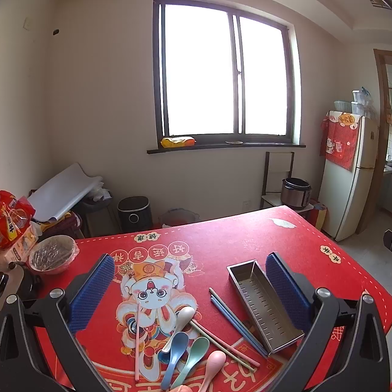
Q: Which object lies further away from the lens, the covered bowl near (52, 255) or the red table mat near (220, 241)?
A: The red table mat.
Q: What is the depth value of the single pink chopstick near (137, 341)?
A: 31.1 cm.
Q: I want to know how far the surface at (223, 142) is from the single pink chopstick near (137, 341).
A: 145.3 cm.
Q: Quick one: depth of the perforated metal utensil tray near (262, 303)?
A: 41.0 cm.
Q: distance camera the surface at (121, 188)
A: 133.2 cm.
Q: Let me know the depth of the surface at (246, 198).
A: 170.8 cm.
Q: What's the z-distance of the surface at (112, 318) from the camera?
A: 36.6 cm.
